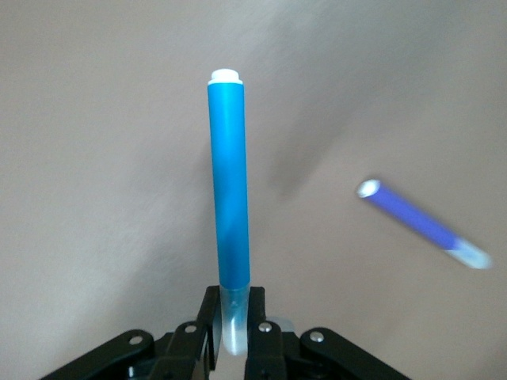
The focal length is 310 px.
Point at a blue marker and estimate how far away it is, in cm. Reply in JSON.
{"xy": [372, 190], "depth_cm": 23.9}
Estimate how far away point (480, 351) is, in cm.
30.5
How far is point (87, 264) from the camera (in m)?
0.26
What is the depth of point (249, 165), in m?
0.24
